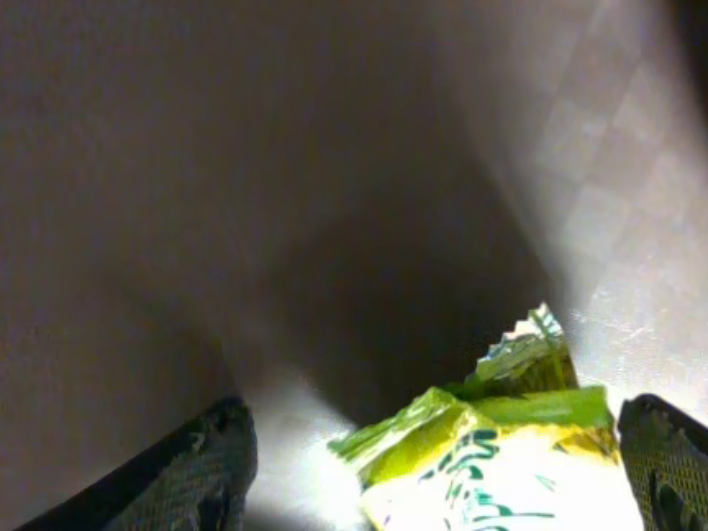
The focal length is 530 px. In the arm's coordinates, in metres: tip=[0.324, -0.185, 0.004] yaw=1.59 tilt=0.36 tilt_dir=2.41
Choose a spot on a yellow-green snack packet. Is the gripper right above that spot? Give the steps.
Yellow-green snack packet: pixel (500, 453)
Spot straight below the gripper: (429, 424)
Error right in the picture ~ 0.011 m
Error up in the picture ~ -0.003 m
Picture right, in the arm's axes = (cos(yaw), sin(yaw)) = (cos(1.59), sin(1.59)) = (-0.019, 1.000)
Picture up, in the arm's axes = (-sin(yaw), cos(yaw)) = (-1.000, -0.019)
Move = error right * picture right + error up * picture up = 0.011 * (-0.019, 1.000) + (-0.003) * (-1.000, -0.019) = (0.003, 0.011) m
Goal = tip + move = (0.324, -0.185) + (0.003, 0.011) = (0.327, -0.174) m
Distance to move = sqrt(0.003**2 + 0.011**2) = 0.011 m
Lined up (within 0.02 m)? 0.011 < 0.02, so yes
